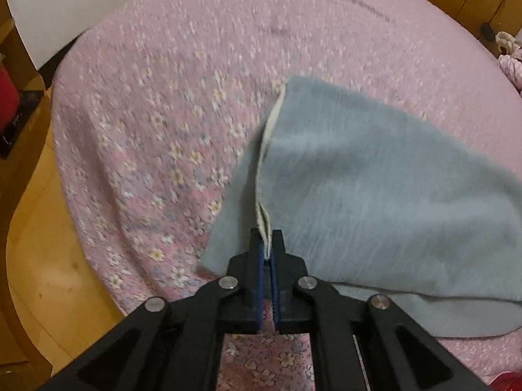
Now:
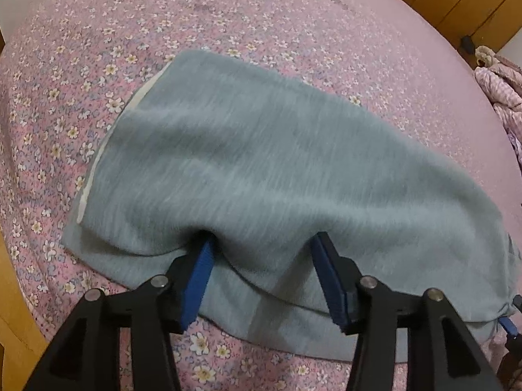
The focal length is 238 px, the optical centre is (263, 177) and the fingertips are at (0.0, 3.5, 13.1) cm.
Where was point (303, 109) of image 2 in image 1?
[394, 130]
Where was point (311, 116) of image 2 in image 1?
[400, 135]
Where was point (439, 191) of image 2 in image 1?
[493, 189]
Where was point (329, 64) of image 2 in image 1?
[397, 82]
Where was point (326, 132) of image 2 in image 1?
[412, 148]
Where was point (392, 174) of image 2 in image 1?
[460, 178]
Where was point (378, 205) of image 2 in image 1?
[454, 207]
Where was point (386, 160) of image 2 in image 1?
[454, 167]
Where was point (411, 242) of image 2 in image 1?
[478, 234]
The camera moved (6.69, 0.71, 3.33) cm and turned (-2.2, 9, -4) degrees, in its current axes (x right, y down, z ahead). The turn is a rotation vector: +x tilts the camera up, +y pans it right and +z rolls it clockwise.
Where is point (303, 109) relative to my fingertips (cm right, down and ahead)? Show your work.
In image 1: (394, 130)
Lens distortion: too large to triangulate
Estimated depth ≈ 15.7 cm
Right of the camera ≈ 2.8 cm
Down from the camera ≈ -4.7 cm
From the fingertips = (right, down, depth) - fingertips = (2.8, -4.7, 15.7) - (0.0, 3.5, 13.1) = (2.8, -8.2, 2.6) cm
Is that point where the fingertips would close? no
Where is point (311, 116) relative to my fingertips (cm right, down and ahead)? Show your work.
In image 1: (400, 135)
Lens distortion: too large to triangulate
Estimated depth ≈ 15.7 cm
Right of the camera ≈ 3.3 cm
Down from the camera ≈ -4.2 cm
From the fingertips = (right, down, depth) - fingertips = (3.3, -4.2, 15.7) - (0.0, 3.5, 13.1) = (3.3, -7.7, 2.6) cm
Is that point where the fingertips would close? no
